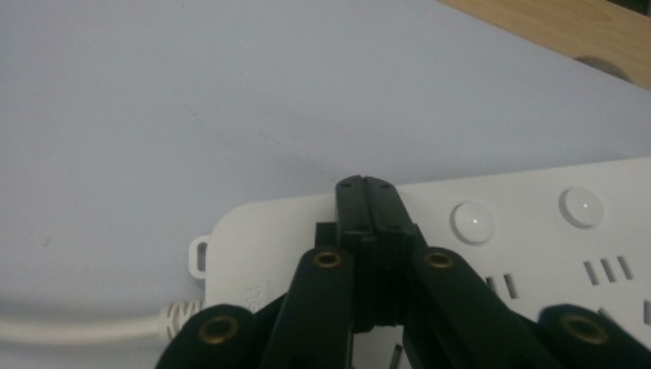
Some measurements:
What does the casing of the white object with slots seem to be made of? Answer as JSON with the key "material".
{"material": "plastic"}
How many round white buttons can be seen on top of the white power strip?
Two round white buttons can be seen.
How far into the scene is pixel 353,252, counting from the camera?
7.5 cm
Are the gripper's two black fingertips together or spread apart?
The two fingertips are closed together.
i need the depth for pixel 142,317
11.4 cm
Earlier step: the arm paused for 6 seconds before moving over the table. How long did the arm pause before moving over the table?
6 seconds
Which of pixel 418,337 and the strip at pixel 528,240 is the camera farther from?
the strip at pixel 528,240
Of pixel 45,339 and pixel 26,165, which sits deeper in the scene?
pixel 26,165
